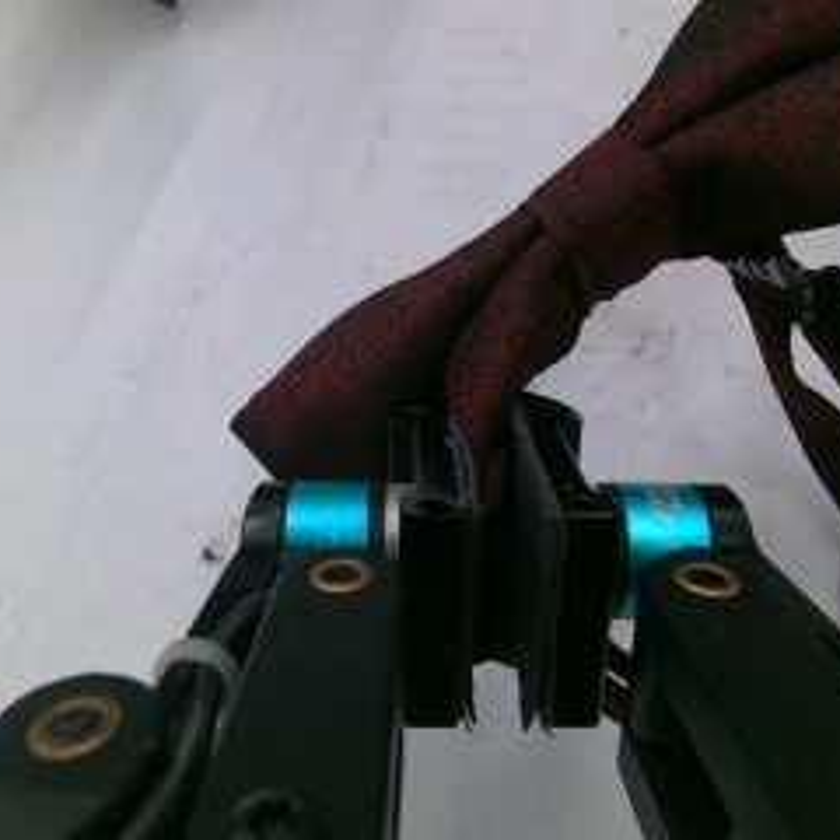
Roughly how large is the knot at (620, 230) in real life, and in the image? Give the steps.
Real span ≈ 1.5 cm
Edge pixels: (575, 160), (647, 272)
Apparent span = √((647 - 575)² + (272 - 160)²) = 133 px
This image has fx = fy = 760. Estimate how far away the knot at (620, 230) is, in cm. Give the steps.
Depth = focal length × real span / apparent span = 760 × 1.5 / 133 = 8.6 cm
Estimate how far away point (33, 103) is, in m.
0.261
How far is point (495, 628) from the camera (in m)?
0.088
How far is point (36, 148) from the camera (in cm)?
25.2
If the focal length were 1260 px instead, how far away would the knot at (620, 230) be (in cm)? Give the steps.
Depth = focal length × real span / apparent span = 1260 × 1.5 / 133 = 14.2 cm
